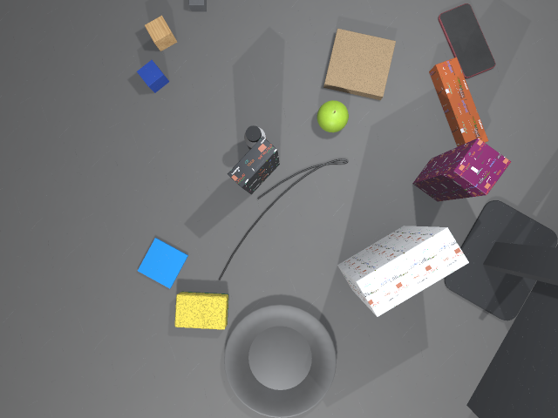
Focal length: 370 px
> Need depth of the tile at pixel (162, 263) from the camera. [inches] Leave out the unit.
32.1
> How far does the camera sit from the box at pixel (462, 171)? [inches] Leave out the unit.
24.0
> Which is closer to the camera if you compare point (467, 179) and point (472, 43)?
point (467, 179)
